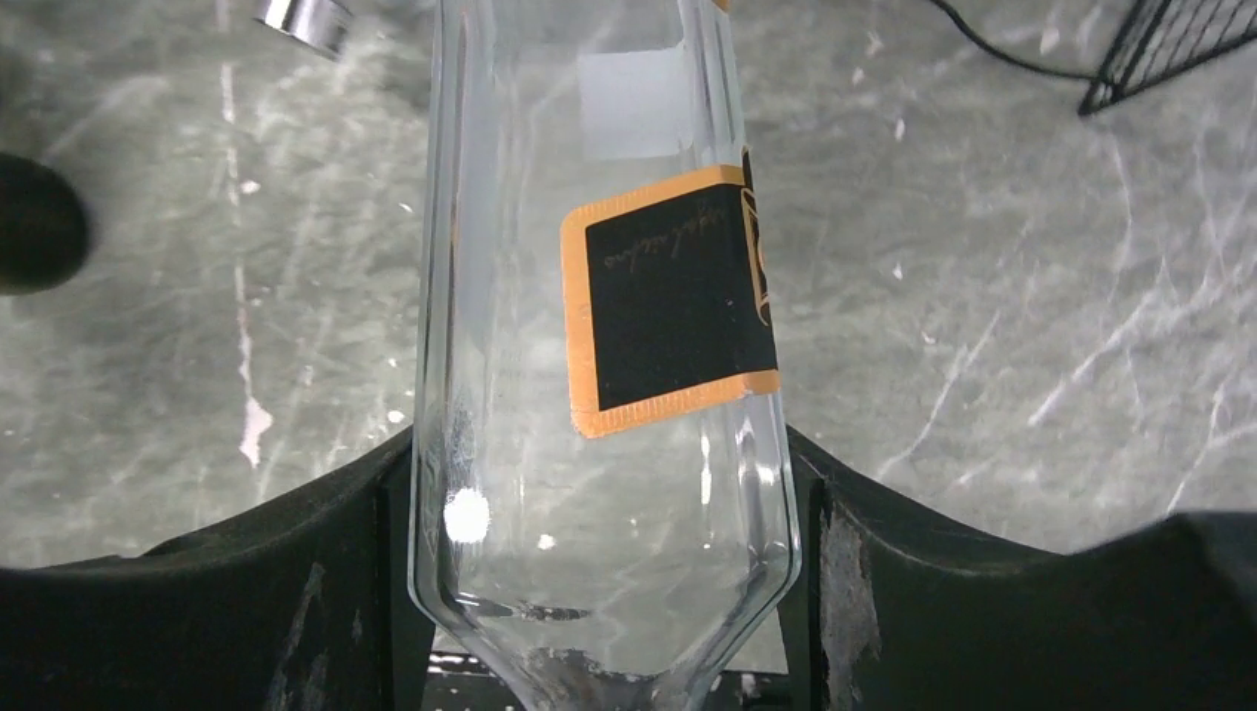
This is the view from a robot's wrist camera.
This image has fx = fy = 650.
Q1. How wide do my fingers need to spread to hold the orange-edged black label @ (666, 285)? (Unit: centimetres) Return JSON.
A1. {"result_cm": 3.4}

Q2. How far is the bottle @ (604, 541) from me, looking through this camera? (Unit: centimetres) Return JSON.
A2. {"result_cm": 10.2}

